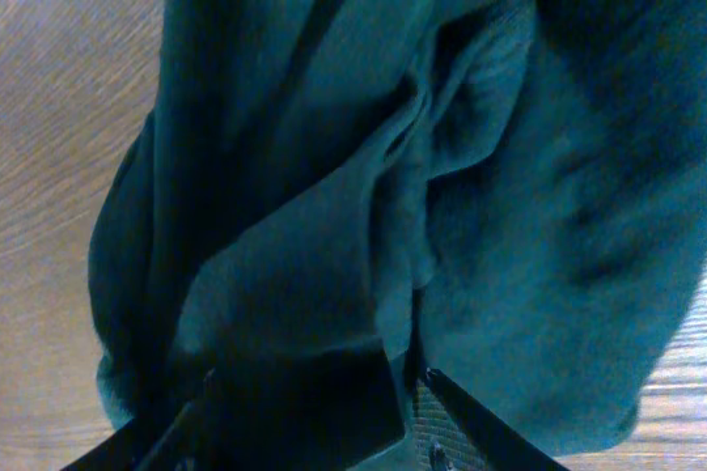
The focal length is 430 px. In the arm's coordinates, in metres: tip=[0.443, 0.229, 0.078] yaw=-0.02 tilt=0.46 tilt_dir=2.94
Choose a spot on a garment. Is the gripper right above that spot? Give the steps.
Garment: pixel (485, 165)
Going straight down, the gripper lands at: (413, 257)
Error right in the image ≈ 0.025 m
Error up in the image ≈ 0.046 m
Image right, in the arm's axes = (cos(yaw), sin(yaw)) = (cos(-0.02), sin(-0.02)) = (1.000, -0.020)
Image up, in the arm's axes = (-sin(yaw), cos(yaw)) = (0.020, 1.000)
Move = error right · image right + error up · image up = 0.025 · (1.000, -0.020) + 0.046 · (0.020, 1.000) = (0.026, 0.045) m
Goal = tip + move = (0.443, 0.229) + (0.026, 0.045) = (0.469, 0.274) m
Length of the move = √(0.026² + 0.045²) = 0.052 m
Lined up (within 0.02 m)? 0.052 ≥ 0.02, so no
